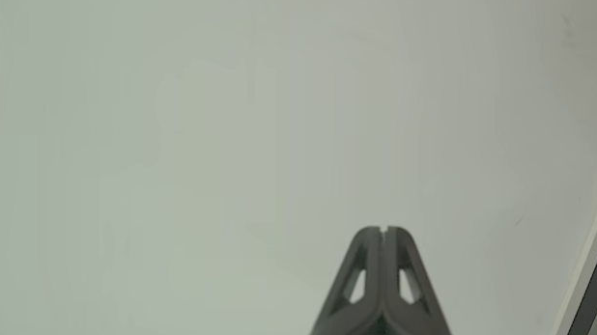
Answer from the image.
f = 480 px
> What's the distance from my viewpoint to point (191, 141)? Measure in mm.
692 millimetres.
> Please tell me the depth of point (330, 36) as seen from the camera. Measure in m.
0.618 metres.
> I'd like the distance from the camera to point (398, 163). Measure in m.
0.678 metres.
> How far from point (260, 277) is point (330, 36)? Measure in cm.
39.3 centimetres.
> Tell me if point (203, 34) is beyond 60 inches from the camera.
No.
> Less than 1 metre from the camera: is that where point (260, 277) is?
Yes.
